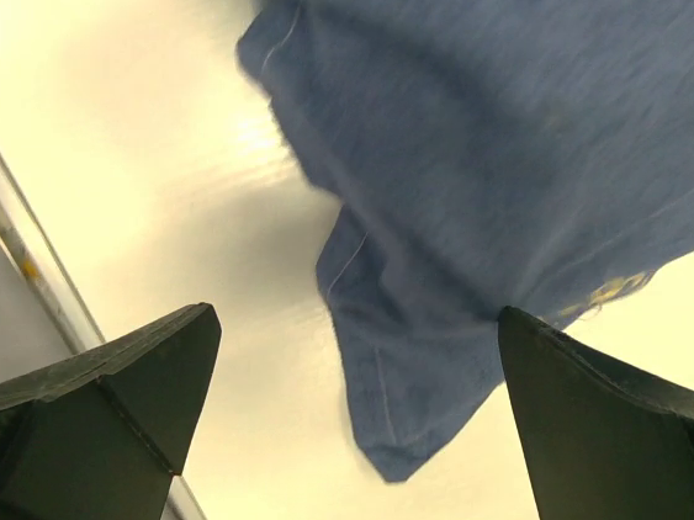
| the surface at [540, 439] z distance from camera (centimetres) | 11.1 |
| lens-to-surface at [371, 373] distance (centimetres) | 24.1 |
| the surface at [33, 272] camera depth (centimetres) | 23.8 |
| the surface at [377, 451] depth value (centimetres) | 25.8 |
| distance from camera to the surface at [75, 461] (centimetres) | 8.7 |
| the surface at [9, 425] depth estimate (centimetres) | 7.3 |
